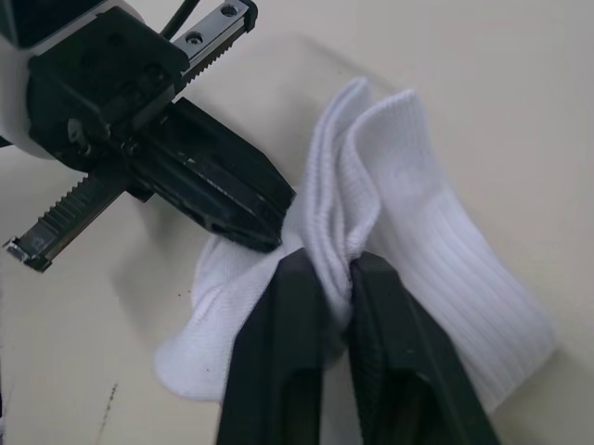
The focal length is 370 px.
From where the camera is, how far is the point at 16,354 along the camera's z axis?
16.0 cm

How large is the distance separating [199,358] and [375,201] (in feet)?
0.210

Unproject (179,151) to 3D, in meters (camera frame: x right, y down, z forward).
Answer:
(-0.037, -0.022, 0.116)

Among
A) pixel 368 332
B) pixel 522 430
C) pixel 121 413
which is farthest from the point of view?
pixel 121 413

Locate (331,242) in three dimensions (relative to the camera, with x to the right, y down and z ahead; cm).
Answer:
(0.8, 0.5, 8.1)

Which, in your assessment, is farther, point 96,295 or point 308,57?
point 308,57

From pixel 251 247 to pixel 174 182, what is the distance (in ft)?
0.108

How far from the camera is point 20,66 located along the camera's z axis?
0.100 meters

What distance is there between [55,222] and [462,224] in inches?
5.26

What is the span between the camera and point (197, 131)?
4.70 inches

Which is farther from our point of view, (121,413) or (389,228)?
(121,413)

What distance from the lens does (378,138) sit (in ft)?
0.353

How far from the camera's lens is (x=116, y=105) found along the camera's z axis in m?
0.102

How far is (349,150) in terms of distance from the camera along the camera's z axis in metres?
0.101

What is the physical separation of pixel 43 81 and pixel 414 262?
11.6cm

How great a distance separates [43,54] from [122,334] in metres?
0.107

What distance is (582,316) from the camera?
0.105 m

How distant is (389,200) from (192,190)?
0.201 feet

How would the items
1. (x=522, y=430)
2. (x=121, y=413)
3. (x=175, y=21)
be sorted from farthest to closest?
(x=175, y=21)
(x=121, y=413)
(x=522, y=430)

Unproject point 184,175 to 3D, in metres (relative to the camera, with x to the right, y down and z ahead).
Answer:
(-0.036, -0.014, 0.117)

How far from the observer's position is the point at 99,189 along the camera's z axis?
0.131m

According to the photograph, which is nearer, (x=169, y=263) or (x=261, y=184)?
(x=261, y=184)

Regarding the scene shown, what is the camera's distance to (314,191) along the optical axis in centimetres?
9.1
